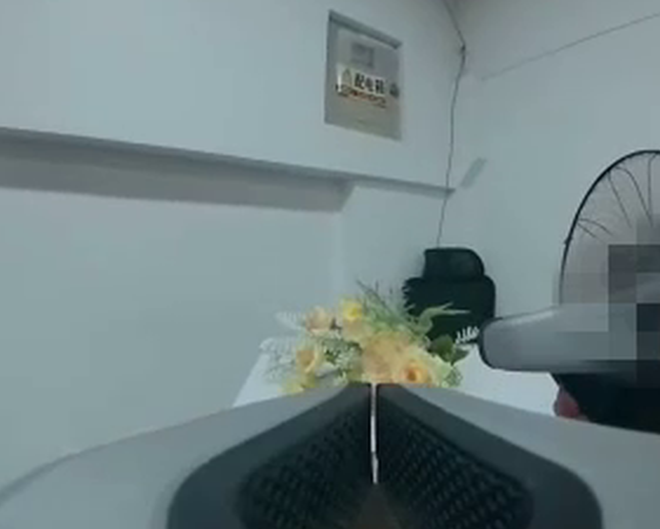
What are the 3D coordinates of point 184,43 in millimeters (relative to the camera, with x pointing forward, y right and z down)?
(1052, -524, -746)

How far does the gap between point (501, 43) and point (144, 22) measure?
1.692 metres

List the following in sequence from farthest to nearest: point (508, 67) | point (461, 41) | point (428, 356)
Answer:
point (461, 41) → point (508, 67) → point (428, 356)

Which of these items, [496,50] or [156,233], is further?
[496,50]

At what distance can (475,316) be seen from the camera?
159.6 centimetres

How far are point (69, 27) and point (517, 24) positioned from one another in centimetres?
198.5

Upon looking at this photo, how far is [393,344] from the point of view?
290mm

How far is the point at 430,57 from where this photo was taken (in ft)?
5.492

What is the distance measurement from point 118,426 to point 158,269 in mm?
582

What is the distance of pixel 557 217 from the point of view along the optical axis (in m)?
1.416

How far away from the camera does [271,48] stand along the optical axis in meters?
1.215

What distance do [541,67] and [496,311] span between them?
50.03 inches

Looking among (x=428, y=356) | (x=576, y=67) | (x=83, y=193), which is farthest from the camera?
(x=576, y=67)

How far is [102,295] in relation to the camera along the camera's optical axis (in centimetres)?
110.6

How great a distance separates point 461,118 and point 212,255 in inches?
57.42

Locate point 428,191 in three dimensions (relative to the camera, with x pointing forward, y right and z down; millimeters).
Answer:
(1753, 509, -373)

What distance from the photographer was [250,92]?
3.918 ft

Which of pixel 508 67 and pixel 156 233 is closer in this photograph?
pixel 156 233

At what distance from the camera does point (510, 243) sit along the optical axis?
1631 mm

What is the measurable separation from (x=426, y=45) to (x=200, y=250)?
5.094 feet

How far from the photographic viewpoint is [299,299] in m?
1.491

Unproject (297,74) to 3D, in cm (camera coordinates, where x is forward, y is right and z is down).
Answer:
(128.3, -14.4, -75.0)

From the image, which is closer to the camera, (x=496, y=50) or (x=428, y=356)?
(x=428, y=356)
